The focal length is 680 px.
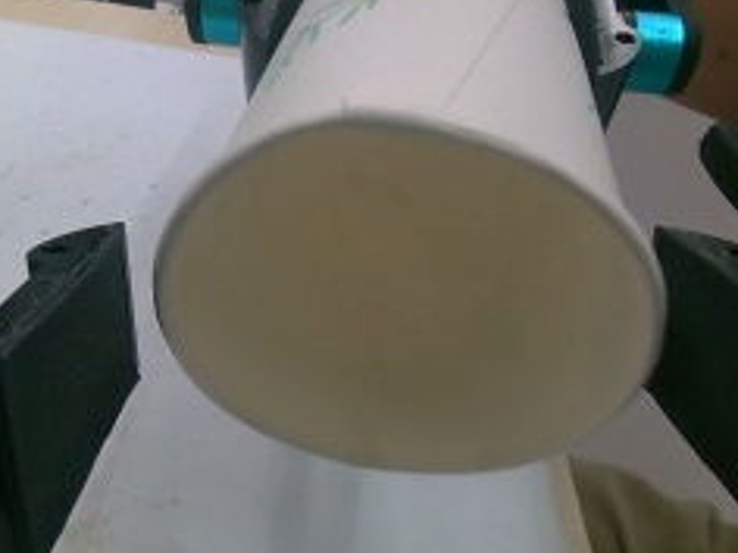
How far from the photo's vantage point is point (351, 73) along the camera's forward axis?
0.269ft

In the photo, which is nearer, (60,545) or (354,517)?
(60,545)

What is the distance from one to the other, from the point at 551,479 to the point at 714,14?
0.632 feet

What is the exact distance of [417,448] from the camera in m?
0.104

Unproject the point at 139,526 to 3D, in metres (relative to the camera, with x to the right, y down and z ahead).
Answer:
(-0.066, 0.072, 0.192)

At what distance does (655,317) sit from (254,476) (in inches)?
6.20

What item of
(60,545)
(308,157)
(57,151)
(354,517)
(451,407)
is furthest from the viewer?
(57,151)

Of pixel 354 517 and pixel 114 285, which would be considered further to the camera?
pixel 354 517

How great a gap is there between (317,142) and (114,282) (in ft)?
0.133

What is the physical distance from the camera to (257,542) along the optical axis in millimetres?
195

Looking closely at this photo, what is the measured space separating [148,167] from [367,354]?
10.77 inches

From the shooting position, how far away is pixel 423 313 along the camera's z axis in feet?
0.291

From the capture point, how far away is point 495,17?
9.9cm

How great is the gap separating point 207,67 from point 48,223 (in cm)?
19.7

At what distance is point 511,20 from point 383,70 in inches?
1.20

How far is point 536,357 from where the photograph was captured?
92 millimetres

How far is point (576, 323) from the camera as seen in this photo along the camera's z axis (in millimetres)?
88

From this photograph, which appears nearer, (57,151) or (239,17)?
(239,17)

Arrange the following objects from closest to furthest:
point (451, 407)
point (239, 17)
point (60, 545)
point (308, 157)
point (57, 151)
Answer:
point (308, 157) → point (451, 407) → point (239, 17) → point (60, 545) → point (57, 151)

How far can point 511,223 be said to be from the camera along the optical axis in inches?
3.18

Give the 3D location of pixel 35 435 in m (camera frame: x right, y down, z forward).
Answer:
(-0.037, 0.018, 0.073)

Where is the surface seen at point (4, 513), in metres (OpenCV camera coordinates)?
(-0.039, 0.026, 0.071)

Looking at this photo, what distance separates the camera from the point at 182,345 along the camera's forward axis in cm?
9.7
